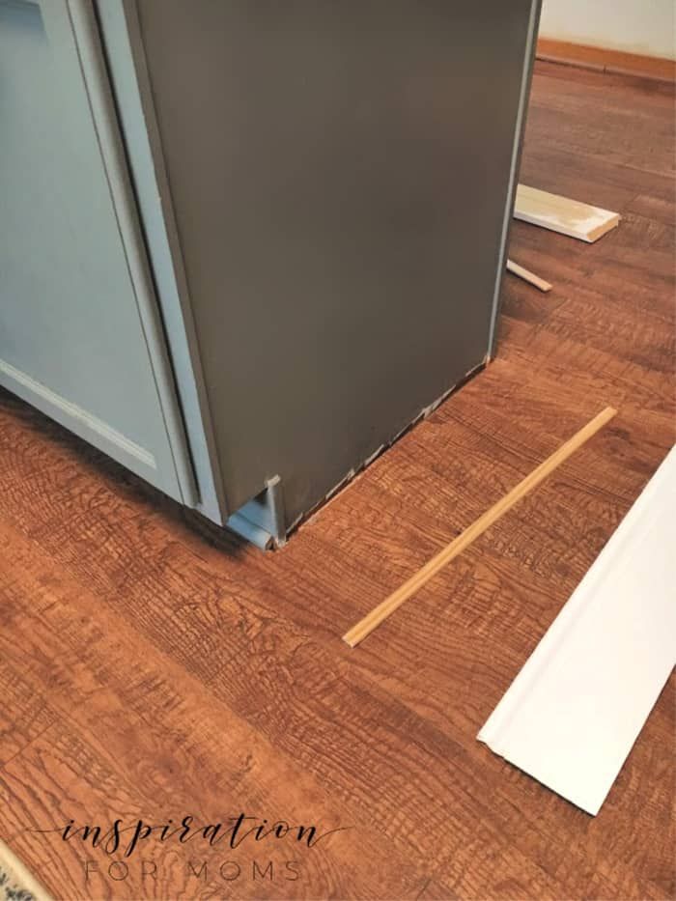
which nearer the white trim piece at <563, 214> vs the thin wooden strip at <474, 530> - the thin wooden strip
